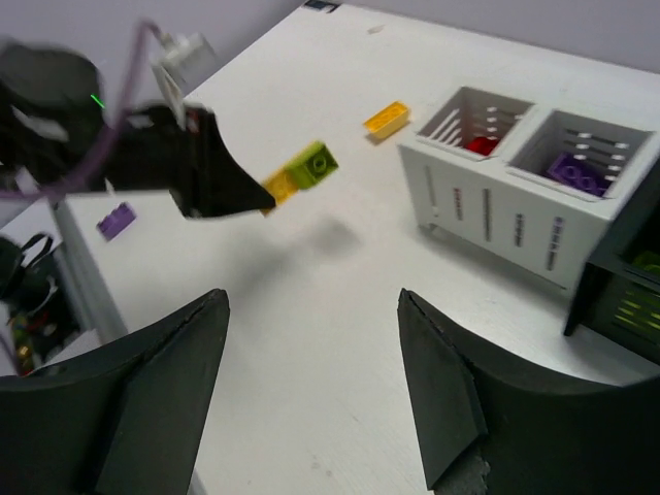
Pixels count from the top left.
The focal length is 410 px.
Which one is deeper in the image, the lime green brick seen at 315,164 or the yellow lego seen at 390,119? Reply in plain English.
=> The yellow lego, I'd say.
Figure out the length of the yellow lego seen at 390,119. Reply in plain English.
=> It comes to about 6.3 centimeters.
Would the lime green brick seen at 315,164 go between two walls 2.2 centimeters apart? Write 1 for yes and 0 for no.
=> 0
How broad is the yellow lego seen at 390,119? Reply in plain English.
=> Around 3.8 centimeters across.
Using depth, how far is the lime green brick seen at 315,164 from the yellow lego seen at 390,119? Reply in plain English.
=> That's roughly 19.7 centimeters.
